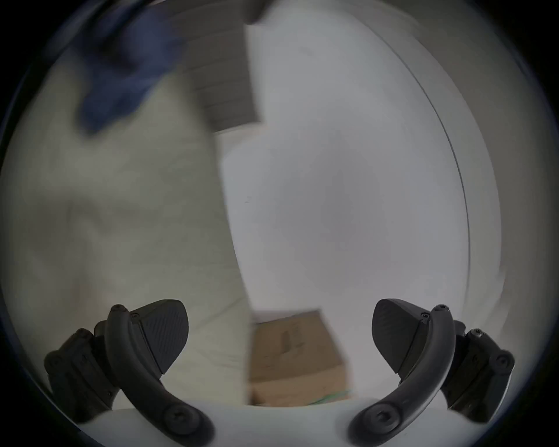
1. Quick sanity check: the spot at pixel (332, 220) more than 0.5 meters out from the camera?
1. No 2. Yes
2
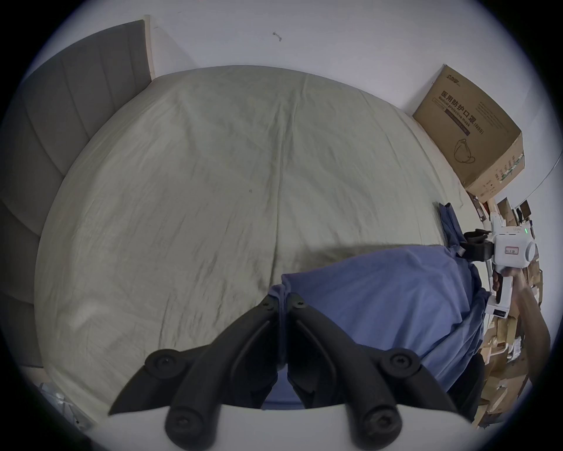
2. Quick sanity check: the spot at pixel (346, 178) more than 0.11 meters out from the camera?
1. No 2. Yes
2
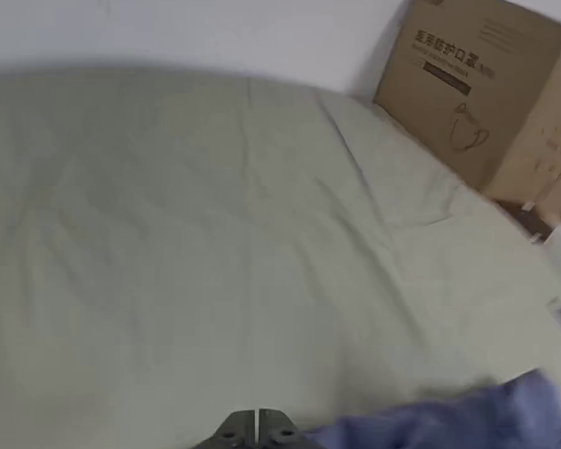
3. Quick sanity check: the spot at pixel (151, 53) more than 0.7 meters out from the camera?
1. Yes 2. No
1
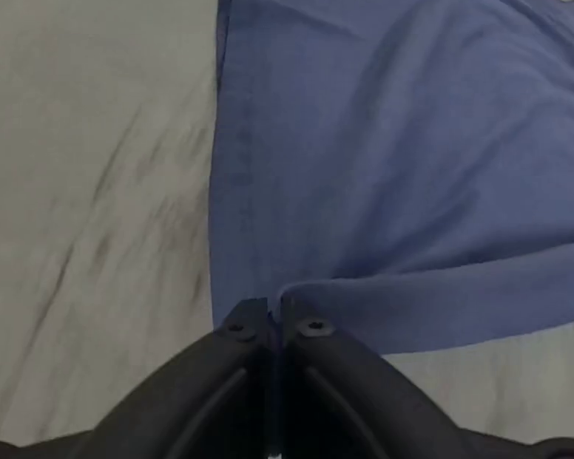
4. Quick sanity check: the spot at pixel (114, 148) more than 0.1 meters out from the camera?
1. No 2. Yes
2
